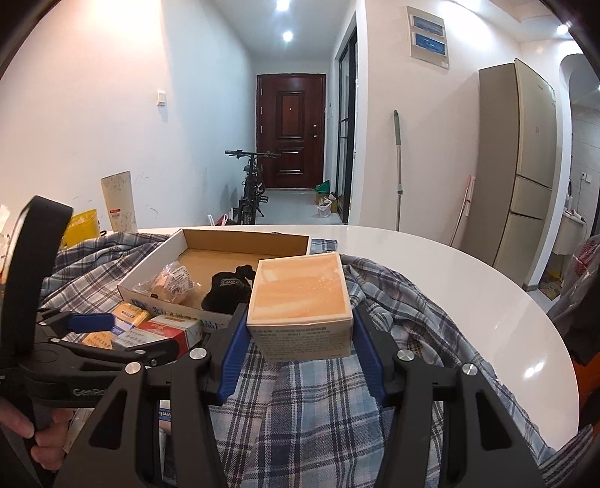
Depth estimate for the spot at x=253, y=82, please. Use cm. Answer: 306.7 centimeters
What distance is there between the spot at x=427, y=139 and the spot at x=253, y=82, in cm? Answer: 319.1 centimeters
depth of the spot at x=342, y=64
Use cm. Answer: 222.8 centimeters
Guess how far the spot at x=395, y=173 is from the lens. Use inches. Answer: 54.9 inches
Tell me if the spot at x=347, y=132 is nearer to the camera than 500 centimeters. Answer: yes
